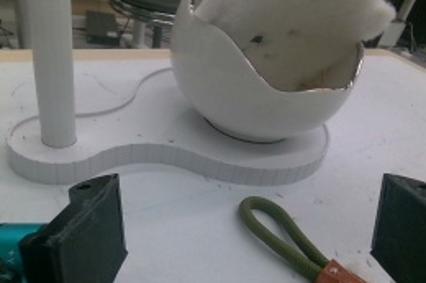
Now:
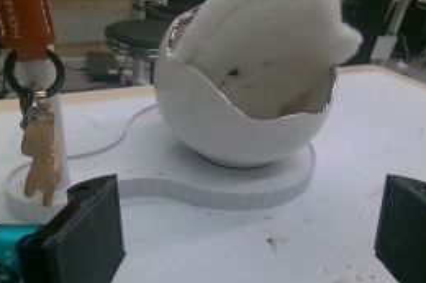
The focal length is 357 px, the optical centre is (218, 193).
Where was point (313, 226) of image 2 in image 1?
[324, 207]
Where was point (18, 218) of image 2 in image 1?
[21, 176]
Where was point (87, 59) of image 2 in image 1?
[86, 19]
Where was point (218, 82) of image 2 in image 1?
[242, 47]
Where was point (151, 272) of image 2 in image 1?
[160, 242]
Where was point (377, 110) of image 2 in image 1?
[389, 95]
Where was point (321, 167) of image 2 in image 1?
[333, 148]
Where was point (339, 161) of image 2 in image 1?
[351, 143]
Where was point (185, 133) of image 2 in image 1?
[201, 99]
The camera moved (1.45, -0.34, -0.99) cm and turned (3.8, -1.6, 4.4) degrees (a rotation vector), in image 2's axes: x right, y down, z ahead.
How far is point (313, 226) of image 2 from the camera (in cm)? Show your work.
Match in image 1: (324, 207)
Lens distortion: small
With the camera's turn undone = (324, 207) rotated by (-3.8, 1.6, -4.4) degrees = (337, 222)
Disparity in x = 337 - 313 = 24 px
Pixels from centre = 337 - 218 = 119 px
Depth = (focal length × move right - pixels from centre × move ahead) / disparity = (357 × 1.45 - 119 × (-0.99)) / 24 = (517.65 - (-117.81)) / 24 = 635.46 / 24 = 26.5 cm
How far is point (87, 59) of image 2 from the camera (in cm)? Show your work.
Match in image 1: (86, 19)
Lens distortion: small
With the camera's turn undone = (86, 19) rotated by (-3.8, 1.6, -4.4) degrees = (89, 59)
Disparity in x = 89 - 87 = 2 px, too small to triangulate
Depth by eye ≈ 224.9 cm
